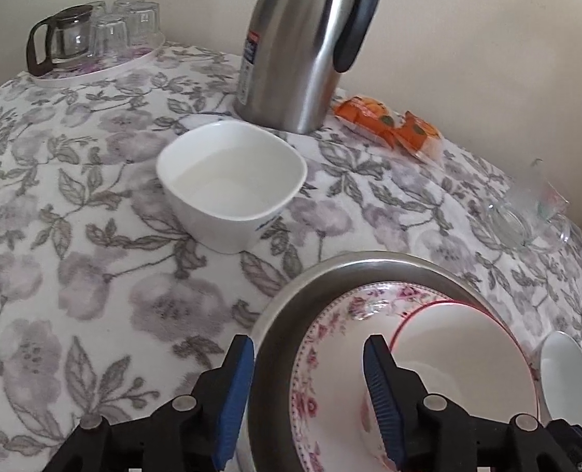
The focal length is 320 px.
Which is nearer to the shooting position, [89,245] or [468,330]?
[468,330]

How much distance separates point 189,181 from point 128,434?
24.4cm

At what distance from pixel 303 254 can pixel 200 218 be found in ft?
0.34

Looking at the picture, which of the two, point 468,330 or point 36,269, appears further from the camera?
point 36,269

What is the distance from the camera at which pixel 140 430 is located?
0.07 meters

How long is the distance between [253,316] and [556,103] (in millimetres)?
634

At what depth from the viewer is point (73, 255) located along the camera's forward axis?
0.22 meters

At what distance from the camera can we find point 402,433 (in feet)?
0.21

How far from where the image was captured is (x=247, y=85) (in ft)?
1.17

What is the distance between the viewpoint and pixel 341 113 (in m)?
0.40

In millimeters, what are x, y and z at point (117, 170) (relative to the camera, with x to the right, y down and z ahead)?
(-177, -70, 287)

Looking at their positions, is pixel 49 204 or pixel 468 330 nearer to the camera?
pixel 468 330

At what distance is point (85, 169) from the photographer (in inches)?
10.97

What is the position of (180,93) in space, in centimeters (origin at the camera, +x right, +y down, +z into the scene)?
(-15.8, -20.5, 40.2)

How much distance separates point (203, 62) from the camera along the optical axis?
0.48m

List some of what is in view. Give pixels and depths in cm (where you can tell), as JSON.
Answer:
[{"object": "round white bowl", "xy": [567, 383], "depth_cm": 21.8}, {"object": "square white bowl", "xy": [230, 180], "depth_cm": 31.0}, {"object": "steel thermos jug", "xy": [308, 35], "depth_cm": 29.3}, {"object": "glass pot", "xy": [95, 35]}]

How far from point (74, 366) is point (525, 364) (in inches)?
11.99

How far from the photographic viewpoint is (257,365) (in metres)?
0.16
